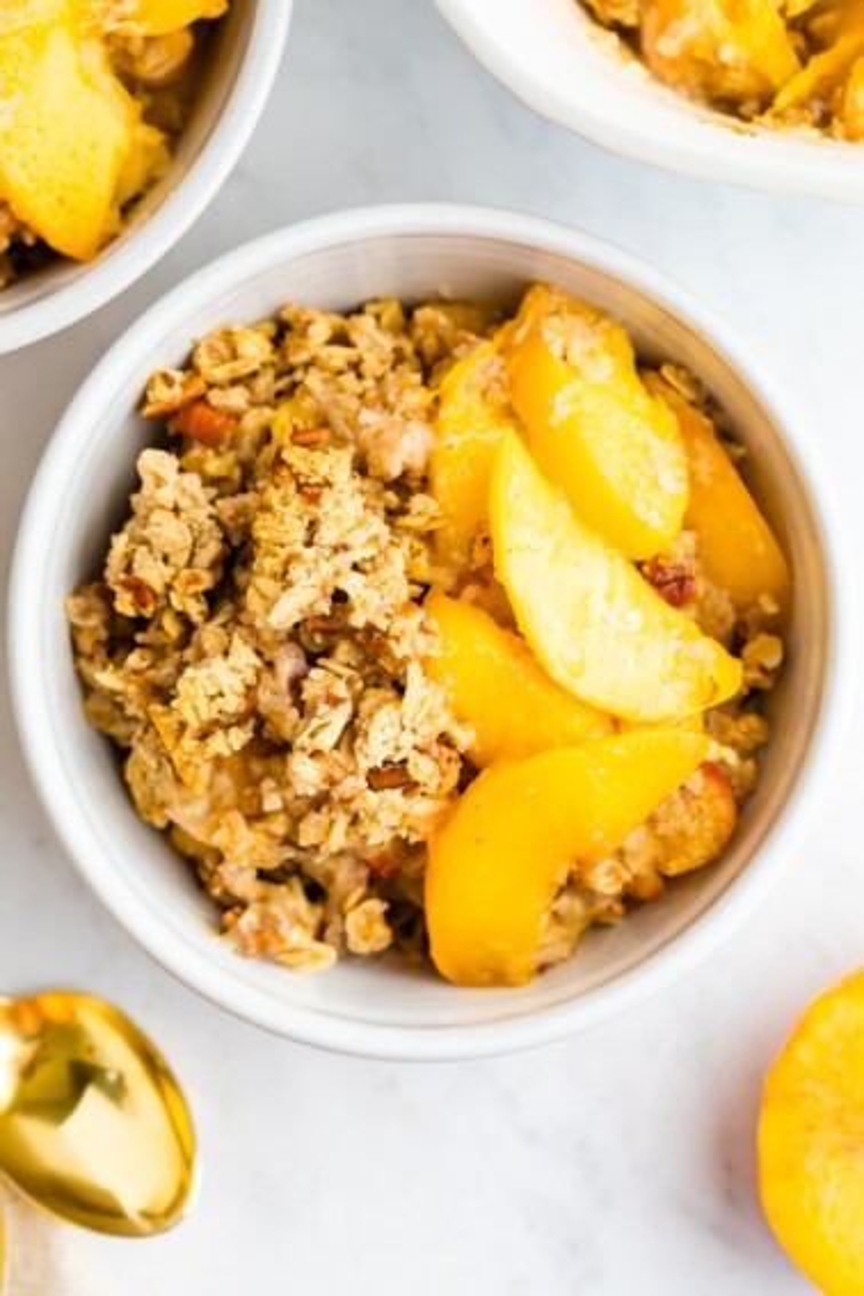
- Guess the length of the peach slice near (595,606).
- 49 millimetres
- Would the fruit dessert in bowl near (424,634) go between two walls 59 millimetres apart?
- No
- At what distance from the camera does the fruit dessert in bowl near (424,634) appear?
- 431 millimetres
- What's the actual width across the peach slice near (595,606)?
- 21 millimetres
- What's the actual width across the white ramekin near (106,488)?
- 134 millimetres
